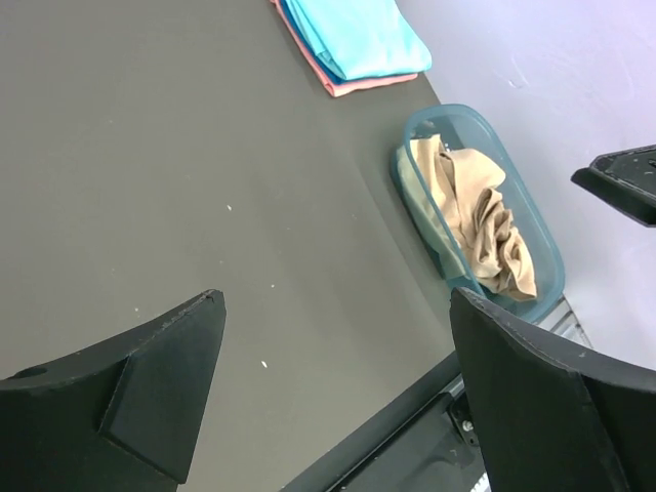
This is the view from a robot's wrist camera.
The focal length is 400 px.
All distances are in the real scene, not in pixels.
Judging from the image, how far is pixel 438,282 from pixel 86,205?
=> They're about 477 millimeters apart.
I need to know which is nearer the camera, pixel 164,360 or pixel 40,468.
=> Pixel 40,468 is closer to the camera.
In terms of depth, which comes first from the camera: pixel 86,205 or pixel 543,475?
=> The nearer one is pixel 543,475.
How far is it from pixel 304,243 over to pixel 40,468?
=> It comes to 458 millimeters.
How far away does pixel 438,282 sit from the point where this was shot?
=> 622 millimeters, roughly.
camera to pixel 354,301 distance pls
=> 528 millimeters, roughly.
